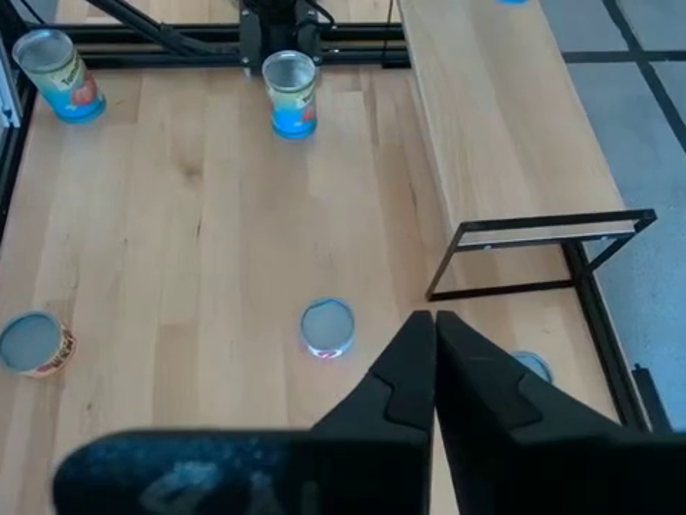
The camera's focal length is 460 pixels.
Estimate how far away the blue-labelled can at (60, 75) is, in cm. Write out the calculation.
Actual size: about 6.6 cm
Edge pixels: (40, 90), (81, 60)
Apparent size = sqrt((81 - 40)^2 + (90 - 60)^2) = 51 px
Depth = focal length * actual size / apparent size = 460 * 6.6 / 51 = 59.5 cm
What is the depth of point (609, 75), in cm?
200.6
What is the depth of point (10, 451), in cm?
46.4
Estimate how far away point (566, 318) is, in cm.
59.3
